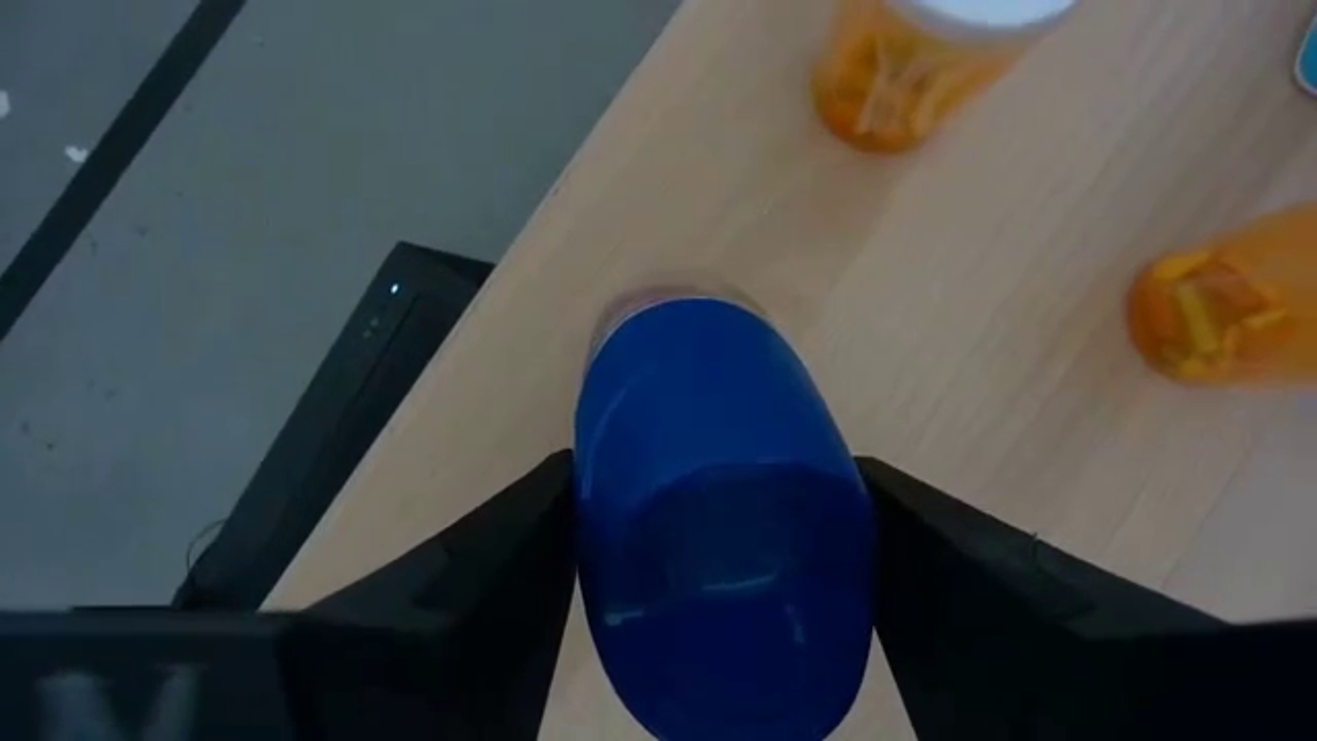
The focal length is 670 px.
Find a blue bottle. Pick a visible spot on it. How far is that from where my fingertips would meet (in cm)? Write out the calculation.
Where the fingertips would meet: at (724, 493), depth: about 11.0 cm
Blue bottle: at (710, 503), depth: about 7.9 cm
Forward = object depth - fingertip depth = 7.9 - 11.0 = -3.1 cm
Right of the fingertips: about -0.4 cm
Down from the fingertips: about -0.4 cm
Straight-line distance = sqrt(forward^2 + right^2 + down^2) = sqrt((-3.1)^2 + (-0.4)^2 + (-0.4)^2) = 3.2 cm
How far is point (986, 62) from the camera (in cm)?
13.0
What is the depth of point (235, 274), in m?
1.158
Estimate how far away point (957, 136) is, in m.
0.181
